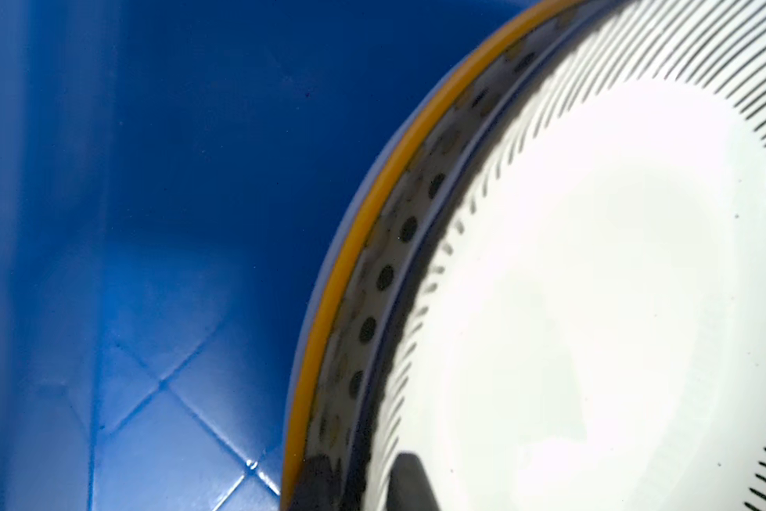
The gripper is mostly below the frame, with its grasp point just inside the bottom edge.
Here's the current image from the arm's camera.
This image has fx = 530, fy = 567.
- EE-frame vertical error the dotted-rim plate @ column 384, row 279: 36 millimeters up
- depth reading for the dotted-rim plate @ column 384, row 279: 87 millimeters
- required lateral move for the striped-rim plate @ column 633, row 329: right
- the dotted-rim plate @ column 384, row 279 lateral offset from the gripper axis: 5 millimeters right
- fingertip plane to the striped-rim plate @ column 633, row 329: 60 millimeters
